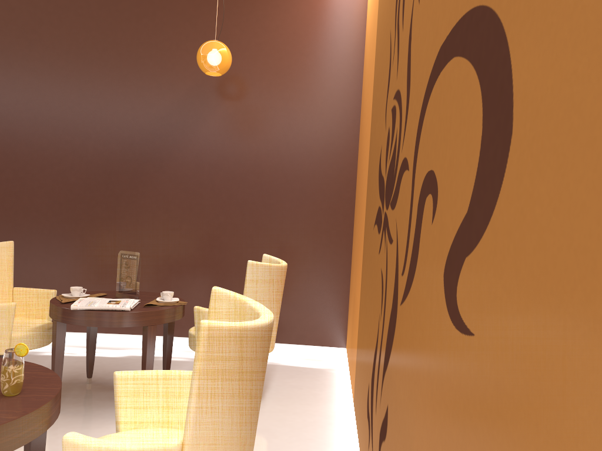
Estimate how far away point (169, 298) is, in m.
3.550
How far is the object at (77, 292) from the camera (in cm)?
354.6
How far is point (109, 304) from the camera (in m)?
3.296
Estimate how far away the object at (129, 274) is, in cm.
361.0
